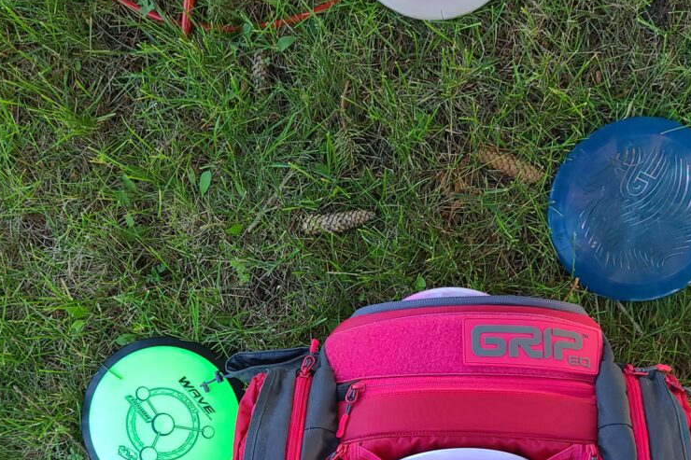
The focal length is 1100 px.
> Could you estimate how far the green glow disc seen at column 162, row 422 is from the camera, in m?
About 1.38 m
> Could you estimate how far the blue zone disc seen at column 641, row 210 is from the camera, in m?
About 1.35 m
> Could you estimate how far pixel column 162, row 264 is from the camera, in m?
About 1.40 m
